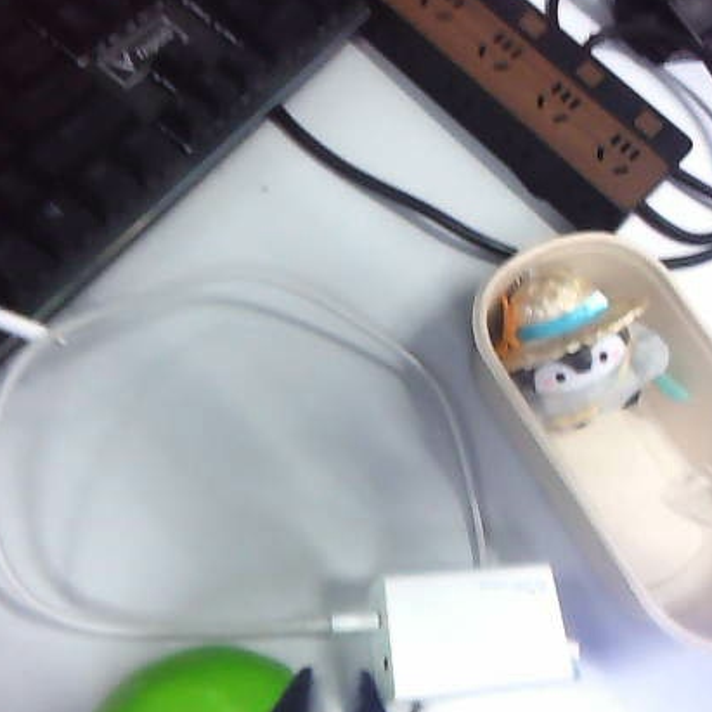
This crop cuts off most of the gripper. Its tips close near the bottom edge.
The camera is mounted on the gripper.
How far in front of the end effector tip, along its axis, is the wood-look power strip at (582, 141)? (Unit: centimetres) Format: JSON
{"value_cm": 35.4}
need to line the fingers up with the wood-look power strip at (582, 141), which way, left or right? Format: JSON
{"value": "right"}
